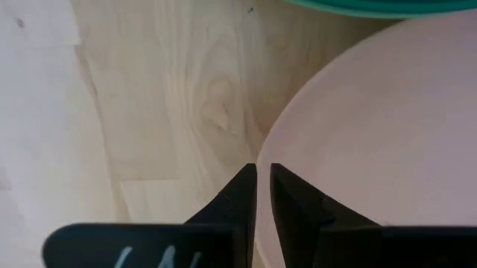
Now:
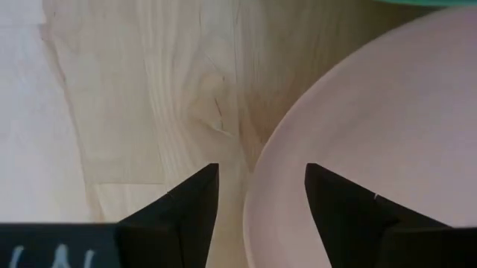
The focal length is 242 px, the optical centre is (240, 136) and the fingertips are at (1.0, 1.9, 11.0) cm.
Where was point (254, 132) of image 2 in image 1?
[257, 130]
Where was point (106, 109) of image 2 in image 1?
[130, 114]
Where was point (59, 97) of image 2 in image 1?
[90, 107]
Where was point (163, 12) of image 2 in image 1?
[177, 28]
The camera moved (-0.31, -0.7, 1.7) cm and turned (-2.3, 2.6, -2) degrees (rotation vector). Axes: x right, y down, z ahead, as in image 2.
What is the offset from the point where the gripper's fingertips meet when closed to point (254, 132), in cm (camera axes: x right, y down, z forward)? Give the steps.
Same point in image 1: (257, 130)
Lens distortion: small
Without the rotation = (257, 130) rotated by (2.3, -2.6, 2) degrees = (246, 121)
Parallax in y = 121 - 132 = -11 px
Pixels from centre = 121 - 136 = -15 px
Depth = (focal length × move down - pixels from centre × move ahead) / parallax = (242 × (-0.7) - (-15) × 1.7) / (-11) = (-169.4 - (-25.5)) / (-11) = -143.9 / (-11) = 13.1 cm
Right of the camera = (x - centre x) × depth / focal length = (254 - 240) × 13.1 / 242 = 0.8 cm
Down from the camera = (y - centre y) × depth / focal length = (132 - 136) × 13.1 / 242 = -0.2 cm
Offset = (right, down, depth) - fingertips = (0.8, -0.2, 13.1) - (1.0, 1.9, 11.0) = (-0.2, -2.1, 2.1) cm
Is that point where the fingertips would close? no
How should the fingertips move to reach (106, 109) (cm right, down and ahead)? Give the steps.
Same point in image 1: (130, 114)
Lens distortion: small
Without the rotation = (130, 114) rotated by (2.3, -2.6, 2) degrees = (117, 99)
Parallax in x = 117 - 106 = 11 px
Pixels from centre = 117 - 240 = -123 px
Depth = (focal length × move right - pixels from centre × move ahead) / parallax = (242 × (-0.31) - (-123) × 1.7) / 11 = (-75.02 - (-209.1)) / 11 = 134.08 / 11 = 12.2 cm
Right of the camera = (x - centre x) × depth / focal length = (106 - 240) × 12.2 / 242 = -6.8 cm
Down from the camera = (y - centre y) × depth / focal length = (109 - 136) × 12.2 / 242 = -1.4 cm
Offset = (right, down, depth) - fingertips = (-6.8, -1.4, 12.2) - (1.0, 1.9, 11.0) = (-7.8, -3.3, 1.2) cm
Is that point where the fingertips would close? no
